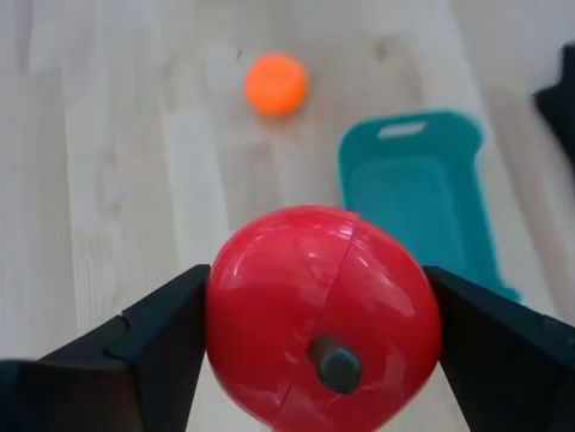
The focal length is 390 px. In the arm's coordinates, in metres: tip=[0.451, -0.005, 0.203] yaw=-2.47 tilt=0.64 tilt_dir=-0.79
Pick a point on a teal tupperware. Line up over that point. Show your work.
Teal tupperware: pixel (406, 154)
Where the gripper would land: (324, 288)
Error right in the image: about 0.069 m
Error up in the image: about 0.127 m
Image right, in the arm's axes = (cos(yaw), sin(yaw)) = (cos(-2.47), sin(-2.47)) = (-0.783, -0.622)
Image up, in the arm's axes = (-sin(yaw), cos(yaw)) = (0.622, -0.783)
Move = error right * image right + error up * image up = 0.069 * (-0.783, -0.622) + 0.127 * (0.622, -0.783) = (0.025, -0.142) m
Goal = tip + move = (0.451, -0.005) + (0.025, -0.142) = (0.476, -0.147) m
Length of the move = sqrt(0.025^2 + (-0.142)^2) = 0.144 m
Already lined up (within 0.02 m)? 0.144 >= 0.02, so no
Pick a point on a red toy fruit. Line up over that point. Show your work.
Red toy fruit: pixel (324, 316)
Where the gripper would land: (324, 288)
Error right in the image: about 0.000 m
Error up in the image: about -0.009 m
Image right, in the arm's axes = (cos(yaw), sin(yaw)) = (cos(-2.47), sin(-2.47)) = (-0.783, -0.622)
Image up, in the arm's axes = (-sin(yaw), cos(yaw)) = (0.622, -0.783)
Move = error right * image right + error up * image up = 0.000 * (-0.783, -0.622) + (-0.009) * (0.622, -0.783) = (-0.006, 0.007) m
Goal = tip + move = (0.451, -0.005) + (-0.006, 0.007) = (0.445, 0.002) m
Length of the move = sqrt((-0.006)^2 + 0.007^2) = 0.009 m
Already lined up (within 0.02 m)? 0.009 < 0.02, so yes
